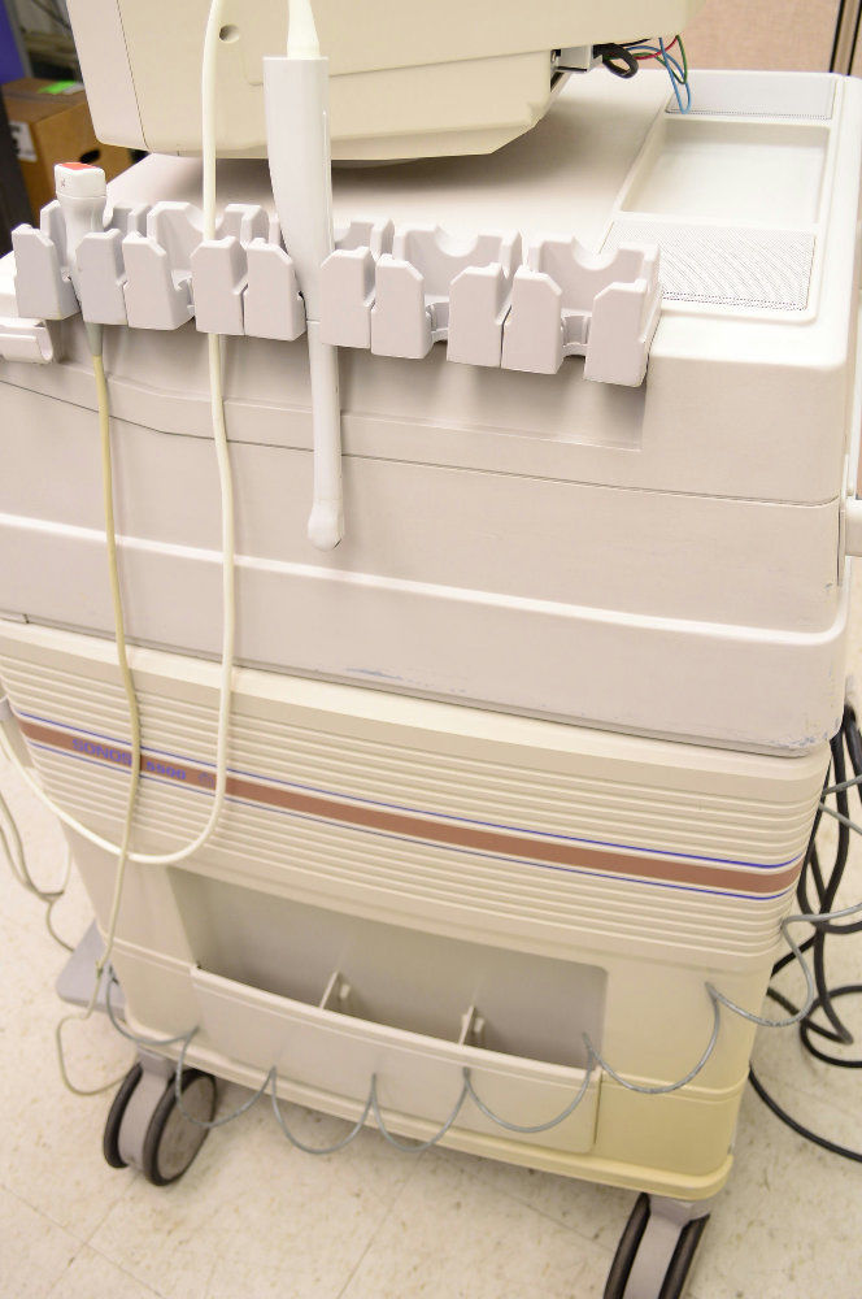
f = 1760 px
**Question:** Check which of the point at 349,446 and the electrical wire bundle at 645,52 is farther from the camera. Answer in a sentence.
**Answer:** That's the electrical wire bundle at 645,52.

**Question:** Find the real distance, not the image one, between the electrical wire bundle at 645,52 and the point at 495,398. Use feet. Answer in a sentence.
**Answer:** It comes to 1.5 feet.

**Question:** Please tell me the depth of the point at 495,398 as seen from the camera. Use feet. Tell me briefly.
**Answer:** Roughly 3.4 feet from the viewpoint.

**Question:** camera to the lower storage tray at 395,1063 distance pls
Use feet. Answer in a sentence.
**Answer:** That's 4.6 feet.

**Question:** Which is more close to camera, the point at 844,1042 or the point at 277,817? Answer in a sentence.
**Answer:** The point at 277,817 is closer to the camera.

